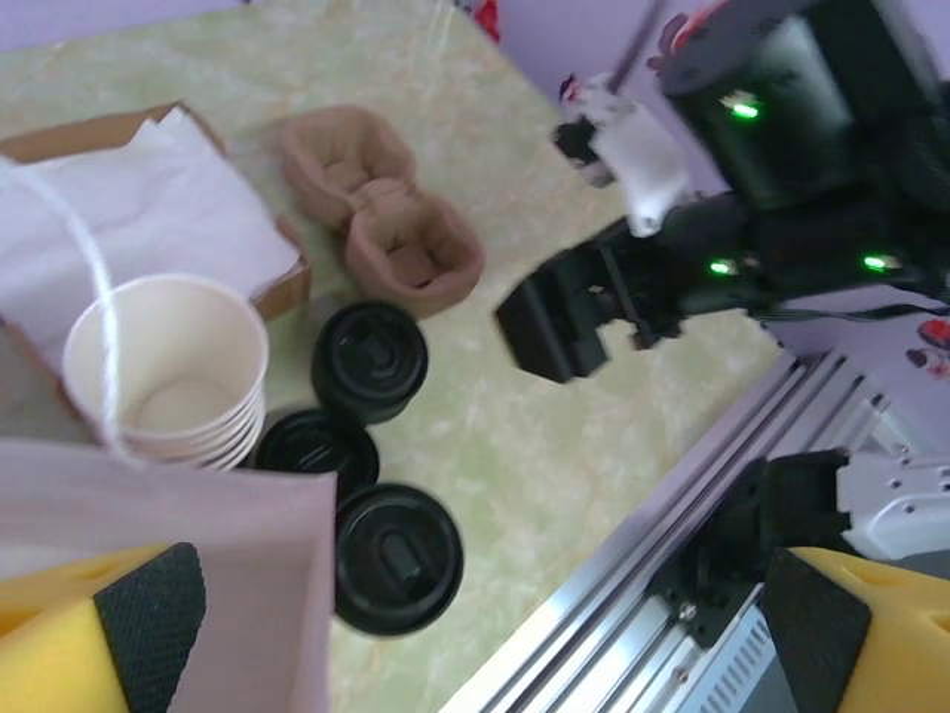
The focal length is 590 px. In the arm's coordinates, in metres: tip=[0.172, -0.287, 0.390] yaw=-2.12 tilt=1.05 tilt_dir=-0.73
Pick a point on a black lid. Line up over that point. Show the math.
Black lid: at (401, 556)
Where the gripper would land: (317, 645)
Offset right in the picture: about 0.033 m
Offset up in the picture: about 0.042 m
Picture right, in the arm's axes = (cos(yaw), sin(yaw)) = (cos(-2.12), sin(-2.12)) = (-0.522, -0.853)
Picture up, in the arm's axes = (-sin(yaw), cos(yaw)) = (0.853, -0.522)
Move = offset right * picture right + offset up * picture up = 0.033 * (-0.522, -0.853) + 0.042 * (0.853, -0.522) = (0.019, -0.050) m
Target = tip + move = (0.172, -0.287) + (0.019, -0.050) = (0.191, -0.337) m
Distance to move = sqrt(0.019^2 + (-0.050)^2) = 0.053 m
Lined up already (within 0.02 m)? 0.053 >= 0.02, so no
